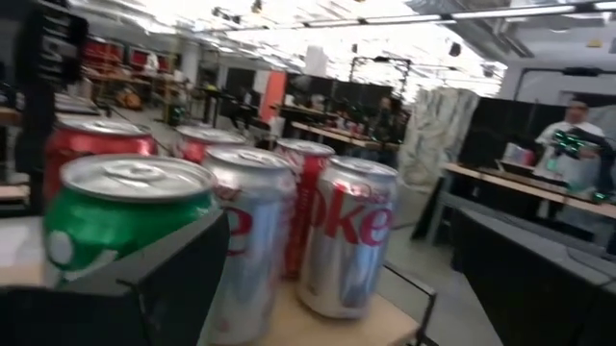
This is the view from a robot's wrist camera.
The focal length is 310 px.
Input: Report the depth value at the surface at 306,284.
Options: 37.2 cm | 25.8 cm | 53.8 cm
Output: 25.8 cm
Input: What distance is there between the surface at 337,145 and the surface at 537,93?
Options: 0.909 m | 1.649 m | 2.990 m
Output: 2.990 m
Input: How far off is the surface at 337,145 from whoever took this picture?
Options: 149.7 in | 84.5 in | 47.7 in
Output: 149.7 in
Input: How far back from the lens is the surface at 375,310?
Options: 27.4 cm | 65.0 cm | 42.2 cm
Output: 27.4 cm
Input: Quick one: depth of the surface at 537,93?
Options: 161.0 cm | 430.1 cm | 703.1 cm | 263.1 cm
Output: 430.1 cm
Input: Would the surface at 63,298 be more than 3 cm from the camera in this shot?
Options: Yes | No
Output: Yes
